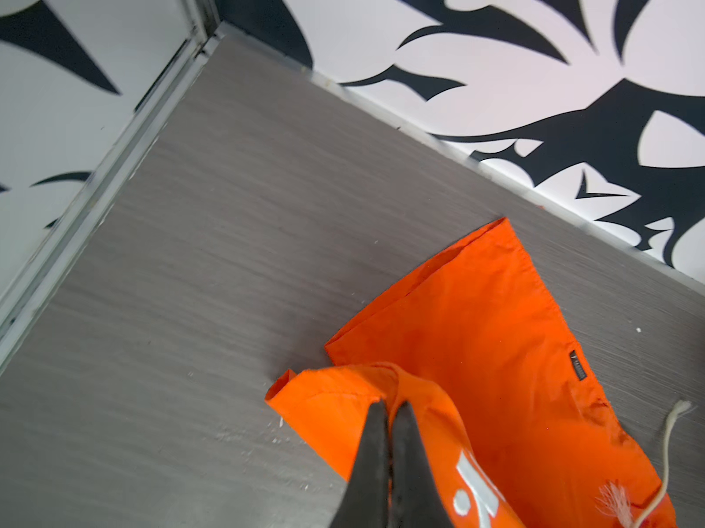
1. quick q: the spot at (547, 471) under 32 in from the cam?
yes
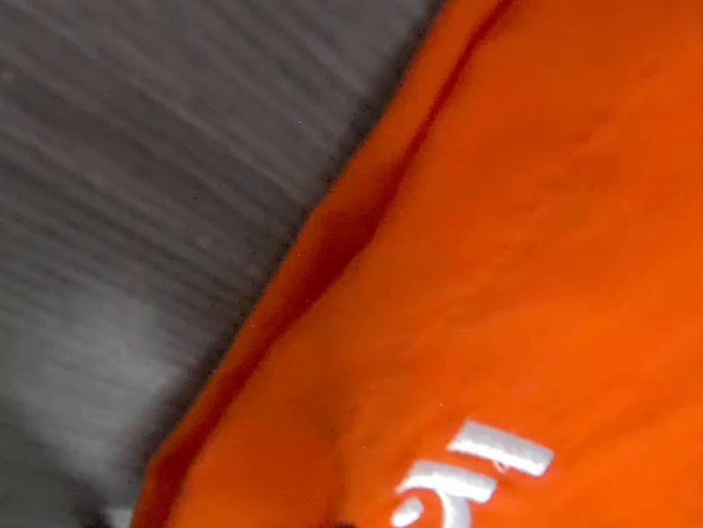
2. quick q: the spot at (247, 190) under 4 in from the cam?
yes
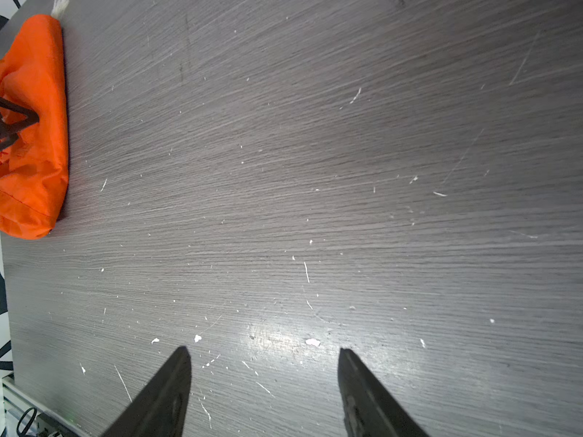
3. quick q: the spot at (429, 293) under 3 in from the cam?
no
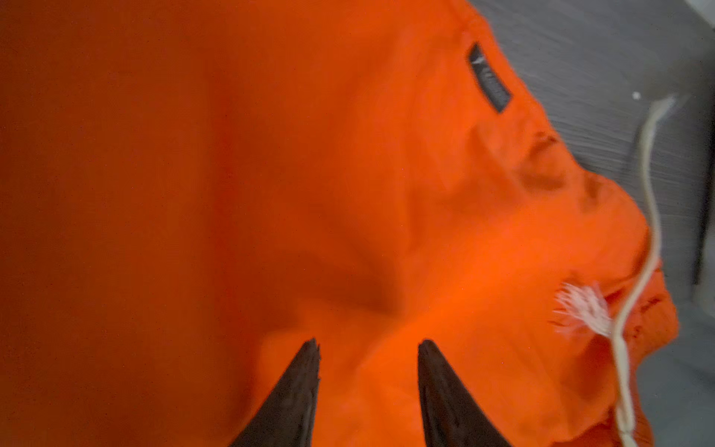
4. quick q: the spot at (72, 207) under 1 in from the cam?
no
